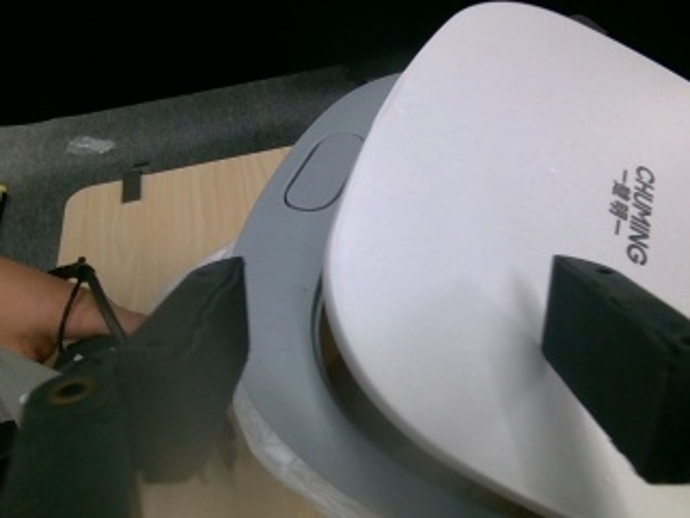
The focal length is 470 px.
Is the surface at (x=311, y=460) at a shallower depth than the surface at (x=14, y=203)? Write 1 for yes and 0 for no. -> 1
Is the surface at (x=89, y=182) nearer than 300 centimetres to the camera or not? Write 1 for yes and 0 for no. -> 1
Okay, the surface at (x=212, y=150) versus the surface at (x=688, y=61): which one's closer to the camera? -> The surface at (x=688, y=61)
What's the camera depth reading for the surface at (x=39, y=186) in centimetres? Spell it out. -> One hundred forty-six centimetres
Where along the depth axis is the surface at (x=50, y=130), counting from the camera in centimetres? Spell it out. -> One hundred sixty-one centimetres
